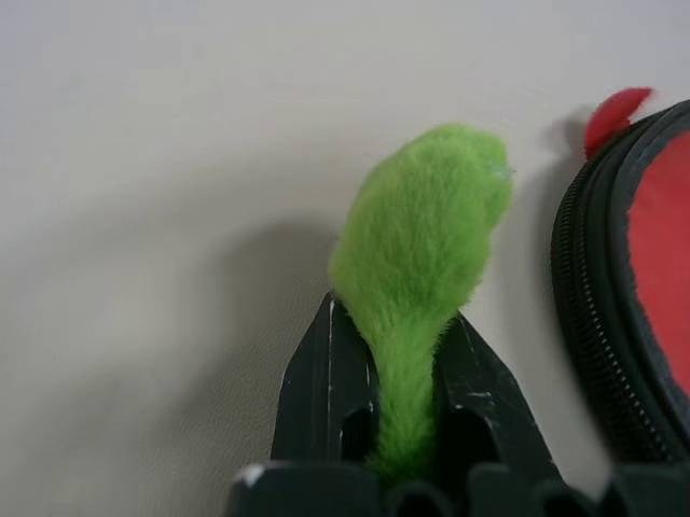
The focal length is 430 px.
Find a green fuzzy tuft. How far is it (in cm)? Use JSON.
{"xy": [411, 255], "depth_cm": 6.7}
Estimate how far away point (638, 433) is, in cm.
9.7
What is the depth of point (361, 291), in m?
0.071
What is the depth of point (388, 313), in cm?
6.8
